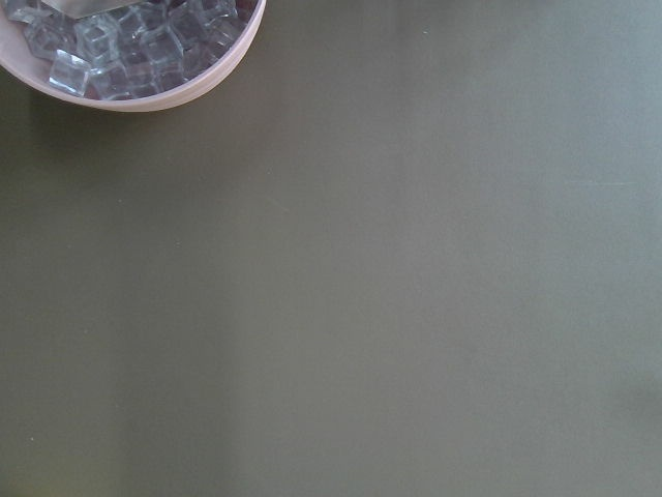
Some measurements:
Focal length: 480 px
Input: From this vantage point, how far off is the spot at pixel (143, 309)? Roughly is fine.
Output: 39 centimetres.
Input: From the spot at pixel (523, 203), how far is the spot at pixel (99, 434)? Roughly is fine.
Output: 40 centimetres.
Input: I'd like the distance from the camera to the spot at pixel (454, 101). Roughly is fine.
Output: 40 centimetres.
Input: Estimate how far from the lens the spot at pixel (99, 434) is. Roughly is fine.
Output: 38 centimetres.
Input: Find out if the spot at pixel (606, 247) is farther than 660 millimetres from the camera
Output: Nope.
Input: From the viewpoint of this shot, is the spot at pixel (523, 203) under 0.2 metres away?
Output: Nope.
